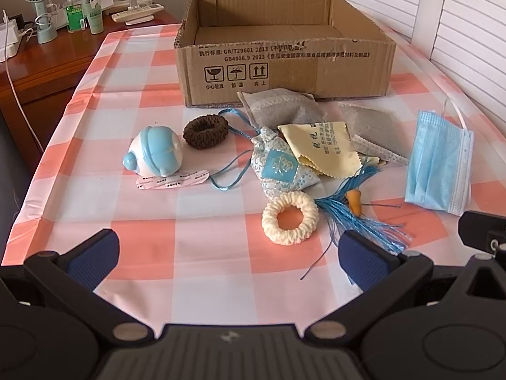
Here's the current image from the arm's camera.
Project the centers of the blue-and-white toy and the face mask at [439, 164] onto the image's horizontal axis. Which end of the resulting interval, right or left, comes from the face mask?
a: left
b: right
b
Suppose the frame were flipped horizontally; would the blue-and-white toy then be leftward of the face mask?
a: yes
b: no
b
